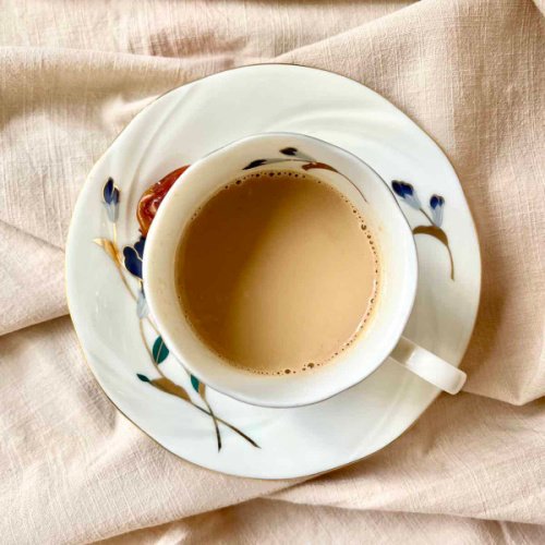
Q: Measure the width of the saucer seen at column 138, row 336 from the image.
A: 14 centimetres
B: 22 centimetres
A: A
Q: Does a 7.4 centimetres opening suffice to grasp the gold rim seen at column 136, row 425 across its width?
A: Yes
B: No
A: B
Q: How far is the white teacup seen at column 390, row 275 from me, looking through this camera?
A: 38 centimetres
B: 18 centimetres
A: A
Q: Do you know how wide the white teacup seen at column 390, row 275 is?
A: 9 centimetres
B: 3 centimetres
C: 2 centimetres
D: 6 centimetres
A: A
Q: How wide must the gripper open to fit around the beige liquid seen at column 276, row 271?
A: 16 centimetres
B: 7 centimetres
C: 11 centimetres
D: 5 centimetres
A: B
